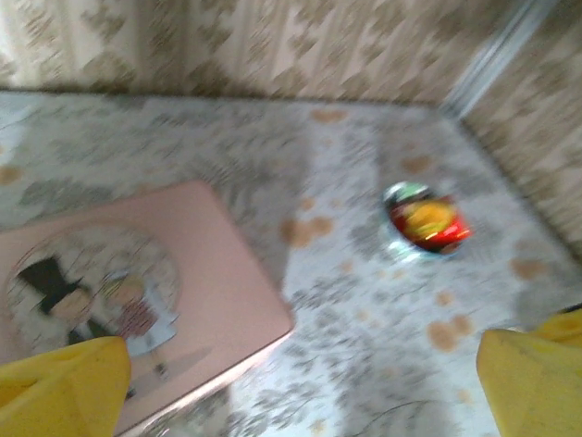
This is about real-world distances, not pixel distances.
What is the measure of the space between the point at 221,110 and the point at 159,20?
0.480 feet

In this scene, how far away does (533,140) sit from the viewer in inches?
27.32

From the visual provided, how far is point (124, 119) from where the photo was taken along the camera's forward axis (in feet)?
1.630

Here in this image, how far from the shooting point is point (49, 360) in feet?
0.257

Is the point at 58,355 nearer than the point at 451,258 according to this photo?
Yes

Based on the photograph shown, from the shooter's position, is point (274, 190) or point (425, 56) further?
point (425, 56)

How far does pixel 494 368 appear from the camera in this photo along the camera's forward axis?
0.086 metres

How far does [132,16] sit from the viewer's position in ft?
1.511

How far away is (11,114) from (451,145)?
72.3cm

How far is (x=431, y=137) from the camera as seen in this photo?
2.336ft

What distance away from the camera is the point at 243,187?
48.8 centimetres

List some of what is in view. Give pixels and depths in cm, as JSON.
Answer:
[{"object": "little round dish", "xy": [424, 222], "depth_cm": 47.3}]

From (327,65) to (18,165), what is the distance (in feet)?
1.573

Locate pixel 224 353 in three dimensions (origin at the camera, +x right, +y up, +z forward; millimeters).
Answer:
(-50, -100, 267)

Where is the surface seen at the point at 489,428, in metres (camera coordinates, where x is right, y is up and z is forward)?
(0.216, -0.227, 0.383)

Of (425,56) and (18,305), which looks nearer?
(18,305)

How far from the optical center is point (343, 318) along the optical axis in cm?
41.1

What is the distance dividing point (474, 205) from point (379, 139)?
200 millimetres
